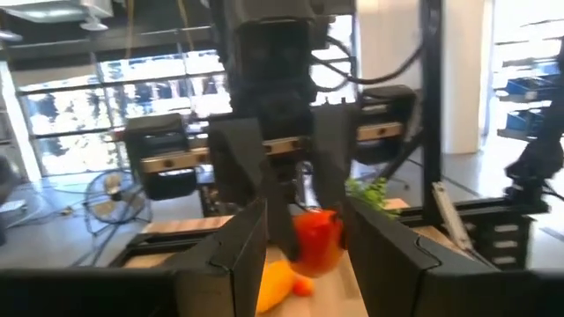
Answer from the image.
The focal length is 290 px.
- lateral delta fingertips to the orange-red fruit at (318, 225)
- 0.4 cm right.
